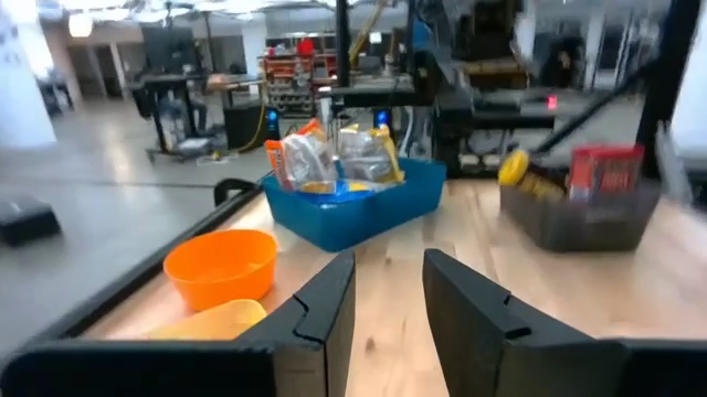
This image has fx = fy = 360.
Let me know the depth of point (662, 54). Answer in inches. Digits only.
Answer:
23.3
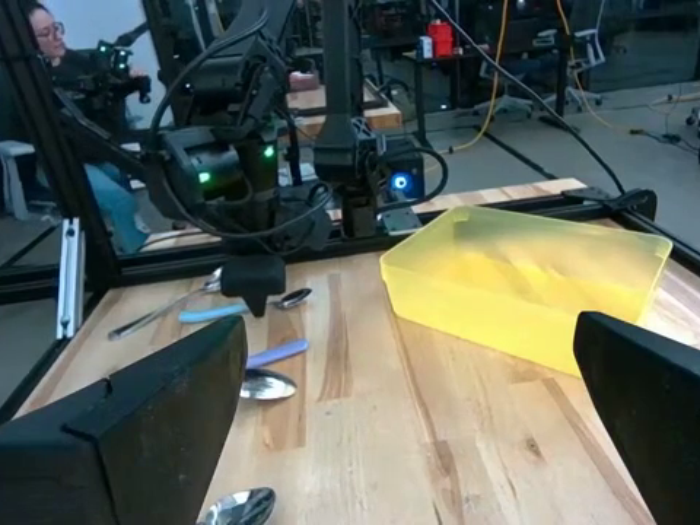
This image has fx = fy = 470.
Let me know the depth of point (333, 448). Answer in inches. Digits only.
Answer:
14.7
